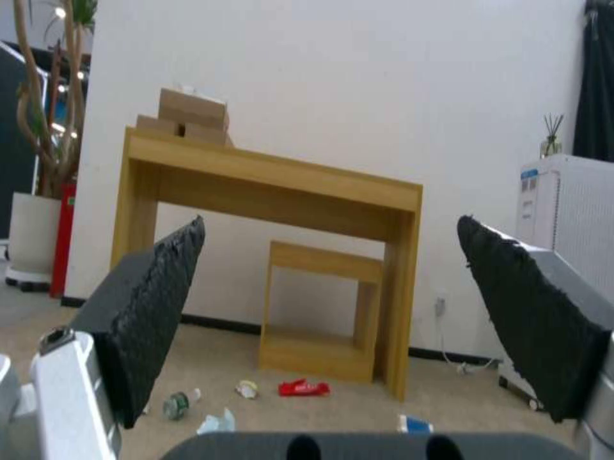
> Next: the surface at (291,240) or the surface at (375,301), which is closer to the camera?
surface at (375,301)
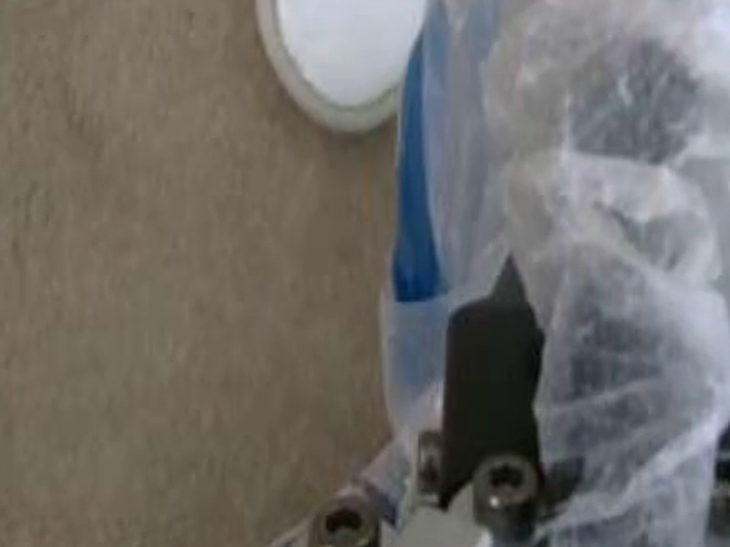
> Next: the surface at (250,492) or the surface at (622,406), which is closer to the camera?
surface at (622,406)
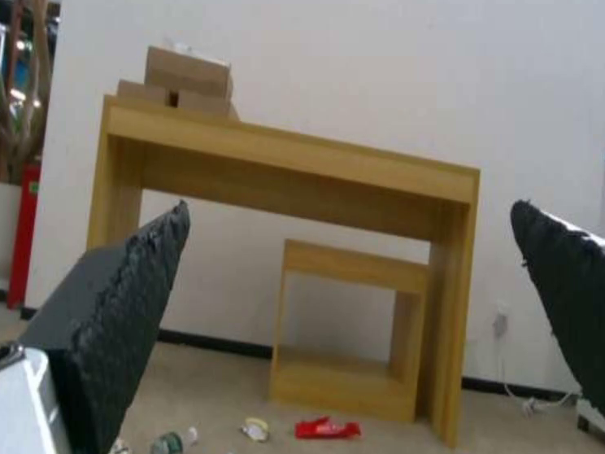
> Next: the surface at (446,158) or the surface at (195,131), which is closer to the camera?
surface at (195,131)
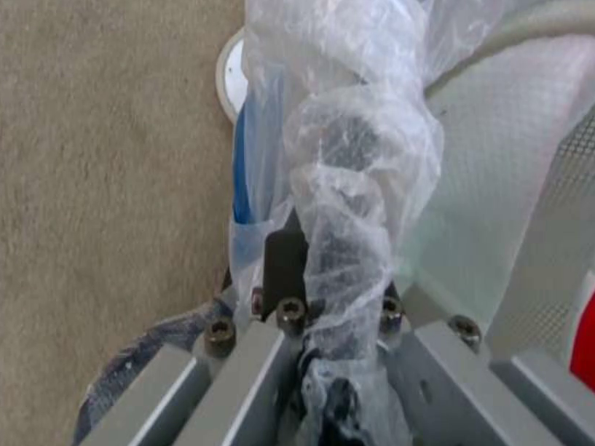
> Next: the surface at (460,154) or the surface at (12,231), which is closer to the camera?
surface at (460,154)
